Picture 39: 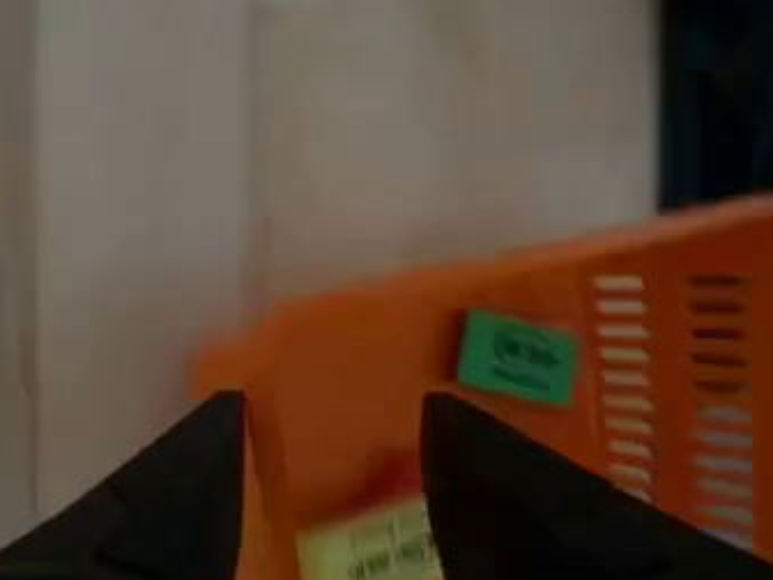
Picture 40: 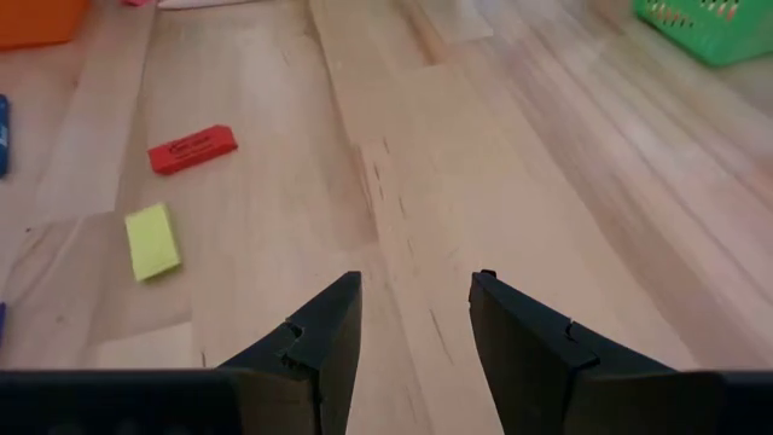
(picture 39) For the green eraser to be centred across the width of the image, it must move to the left.
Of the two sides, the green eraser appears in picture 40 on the left.
